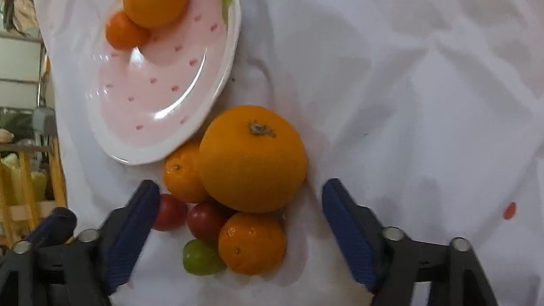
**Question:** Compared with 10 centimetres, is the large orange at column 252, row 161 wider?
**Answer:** Nope.

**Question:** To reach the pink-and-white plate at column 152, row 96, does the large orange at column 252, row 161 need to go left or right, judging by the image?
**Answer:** left

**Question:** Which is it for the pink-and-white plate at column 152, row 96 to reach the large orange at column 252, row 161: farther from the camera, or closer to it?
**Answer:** closer

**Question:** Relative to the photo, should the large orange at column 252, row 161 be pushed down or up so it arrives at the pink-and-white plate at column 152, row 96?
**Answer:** up

